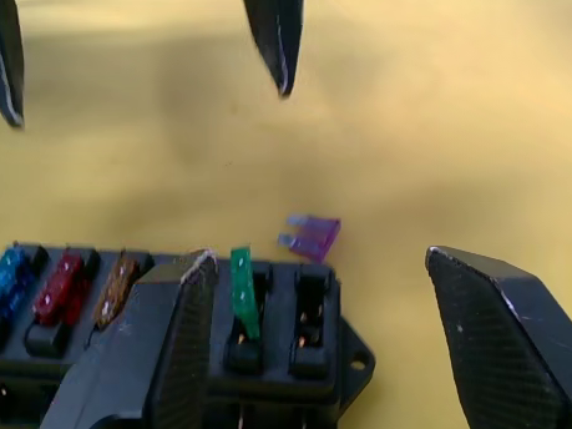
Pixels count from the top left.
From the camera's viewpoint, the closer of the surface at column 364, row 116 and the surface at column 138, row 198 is the surface at column 138, row 198.
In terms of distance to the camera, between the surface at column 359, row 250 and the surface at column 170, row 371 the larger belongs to the surface at column 359, row 250.
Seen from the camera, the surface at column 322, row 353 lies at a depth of 0.116 metres.
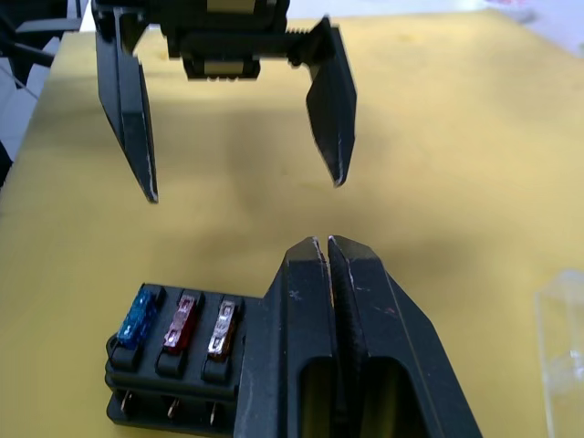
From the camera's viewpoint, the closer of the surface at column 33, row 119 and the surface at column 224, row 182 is the surface at column 224, row 182.
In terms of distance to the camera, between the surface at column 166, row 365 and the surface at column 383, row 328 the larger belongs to the surface at column 166, row 365.
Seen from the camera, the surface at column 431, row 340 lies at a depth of 0.063 metres.
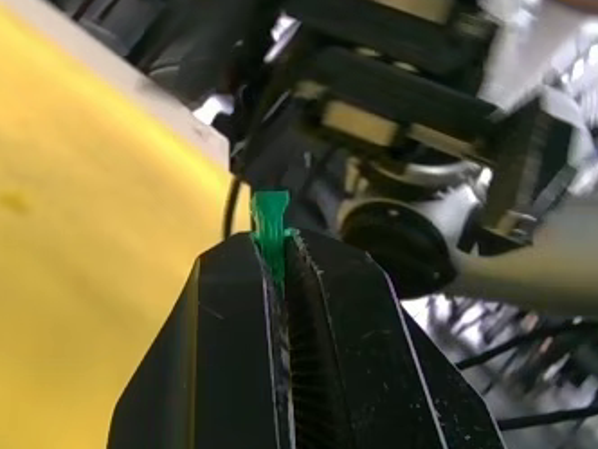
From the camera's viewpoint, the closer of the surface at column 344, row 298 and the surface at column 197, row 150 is the surface at column 344, row 298.
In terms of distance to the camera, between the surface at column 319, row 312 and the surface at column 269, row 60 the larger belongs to the surface at column 269, row 60.
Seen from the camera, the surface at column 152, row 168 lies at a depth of 0.490 metres.
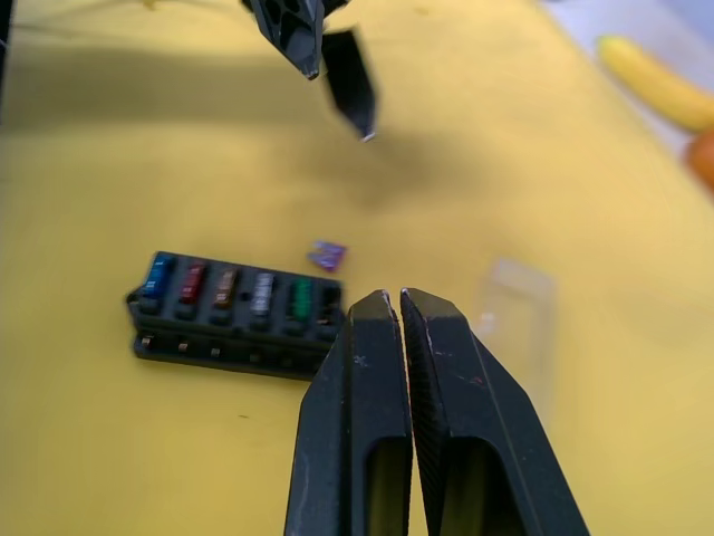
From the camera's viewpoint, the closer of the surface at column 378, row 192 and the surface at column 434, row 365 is the surface at column 434, row 365.
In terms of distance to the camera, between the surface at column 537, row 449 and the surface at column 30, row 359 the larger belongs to the surface at column 30, row 359.
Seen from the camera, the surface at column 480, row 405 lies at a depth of 0.063 metres.
